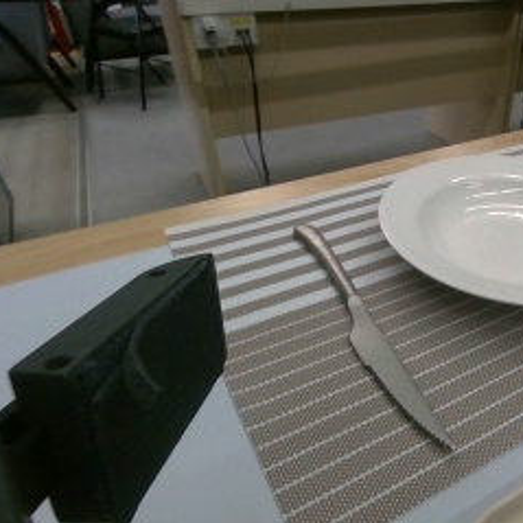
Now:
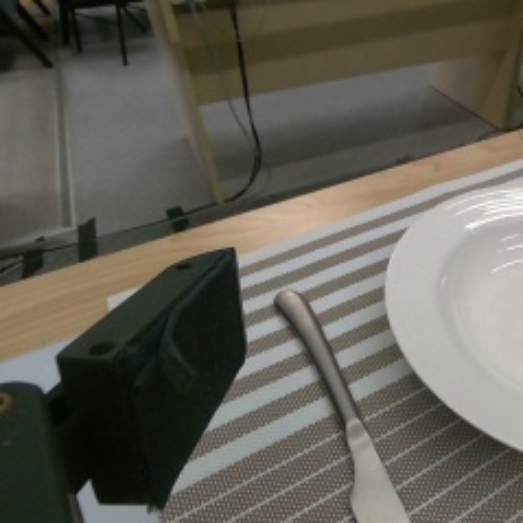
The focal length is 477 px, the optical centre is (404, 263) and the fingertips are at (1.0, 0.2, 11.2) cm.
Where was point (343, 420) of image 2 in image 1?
[345, 297]
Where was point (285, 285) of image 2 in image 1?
[301, 224]
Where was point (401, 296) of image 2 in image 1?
[391, 218]
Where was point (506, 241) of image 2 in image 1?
[471, 190]
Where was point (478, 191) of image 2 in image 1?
[448, 160]
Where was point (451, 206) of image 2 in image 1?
[427, 169]
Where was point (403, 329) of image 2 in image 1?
[393, 234]
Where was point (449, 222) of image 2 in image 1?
[426, 178]
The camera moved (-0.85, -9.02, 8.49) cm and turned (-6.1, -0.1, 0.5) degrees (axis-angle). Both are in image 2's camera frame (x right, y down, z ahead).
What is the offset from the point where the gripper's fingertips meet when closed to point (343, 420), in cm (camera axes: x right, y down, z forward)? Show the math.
Same point in image 1: (345, 297)
Lens distortion: small
With the camera's turn undone = (345, 297) rotated by (6.1, 0.1, -0.5) degrees = (346, 247)
Parallax in y = 247 − 420 = -173 px
Pixels from centre = 247 − 263 = -16 px
Depth = (focal length × move down − pixels from centre × move ahead) / parallax = (477 × (-9.02) − (-16) × 8.49) / (-173) = (-4302.54 − (-135.84)) / (-173) = -4166.7 / (-173) = 24.1 cm
Right of the camera = (x − centre x) × depth / focal length = (343 − 404) × 24.1 / 477 = -3.1 cm
Down from the camera = (y − centre y) × depth / focal length = (420 − 263) × 24.1 / 477 = 7.9 cm
From the fingertips = (right, down, depth) − fingertips = (-3.1, 7.9, 24.1) − (1.0, 0.2, 11.2) = (-4.1, 7.7, 12.9) cm
Between the fingers? no
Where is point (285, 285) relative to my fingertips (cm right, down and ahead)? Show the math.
Same point in image 1: (301, 224)
Lens distortion: small
With the camera's turn undone = (301, 224) rotated by (6.1, 0.1, -0.5) degrees = (300, 173)
Parallax in y = 173 − 285 = -112 px
Pixels from centre = 173 − 263 = -90 px
Depth = (focal length × move down − pixels from centre × move ahead) / parallax = (477 × (-9.02) − (-90) × 8.49) / (-112) = (-4302.54 − (-764.1)) / (-112) = -3538.44 / (-112) = 31.6 cm
Right of the camera = (x − centre x) × depth / focal length = (285 − 404) × 31.6 / 477 = -7.9 cm
Down from the camera = (y − centre y) × depth / focal length = (285 − 263) × 31.6 / 477 = 1.5 cm
From the fingertips = (right, down, depth) − fingertips = (-7.9, 1.5, 31.6) − (1.0, 0.2, 11.2) = (-8.9, 1.3, 20.4) cm
Between the fingers? no
